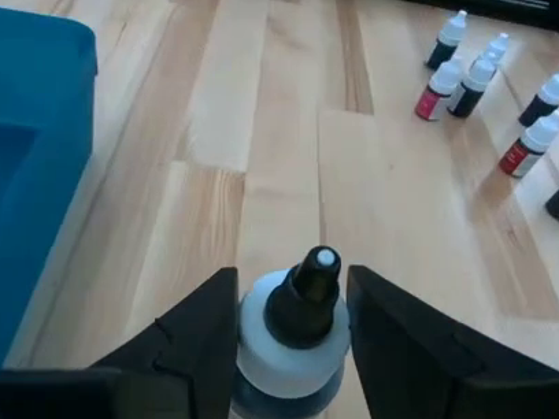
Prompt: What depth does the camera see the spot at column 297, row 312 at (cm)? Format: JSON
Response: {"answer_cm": 9.3}

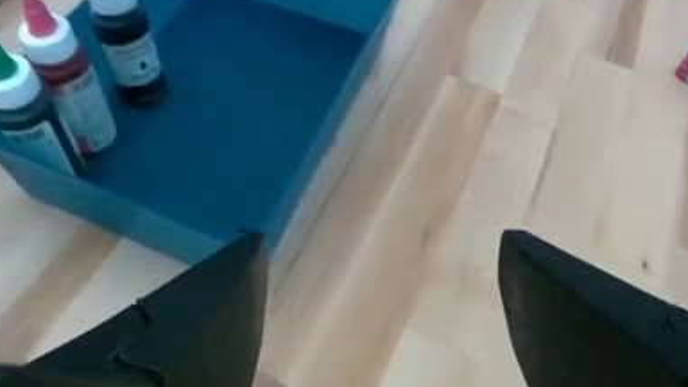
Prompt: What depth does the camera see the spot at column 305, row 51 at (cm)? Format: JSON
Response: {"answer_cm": 45.0}

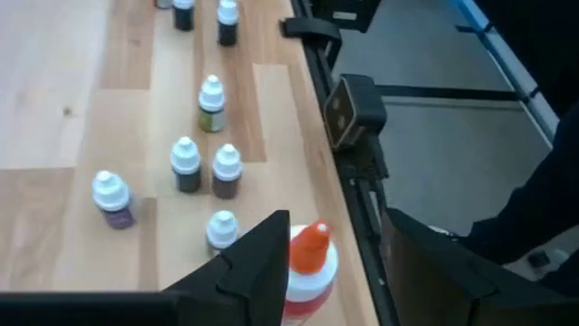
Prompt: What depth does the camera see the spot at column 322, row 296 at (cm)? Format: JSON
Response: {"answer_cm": 14.0}

